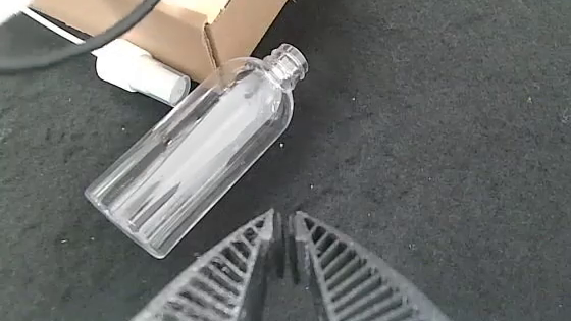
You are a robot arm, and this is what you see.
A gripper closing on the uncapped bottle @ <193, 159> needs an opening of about 3.8 cm.
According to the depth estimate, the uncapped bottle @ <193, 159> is 17.8 cm from the camera.
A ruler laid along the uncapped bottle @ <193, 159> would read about 10.1 cm.
